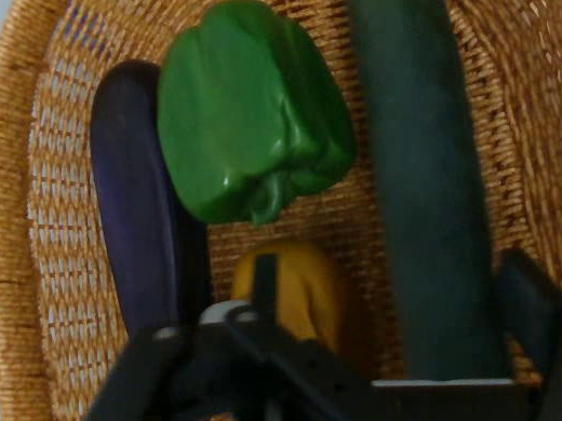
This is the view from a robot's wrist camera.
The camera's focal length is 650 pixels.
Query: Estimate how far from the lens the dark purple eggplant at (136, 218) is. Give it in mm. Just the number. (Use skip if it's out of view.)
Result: 274
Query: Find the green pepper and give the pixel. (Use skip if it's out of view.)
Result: (251, 109)
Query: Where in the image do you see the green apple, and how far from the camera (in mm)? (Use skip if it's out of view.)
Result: skip
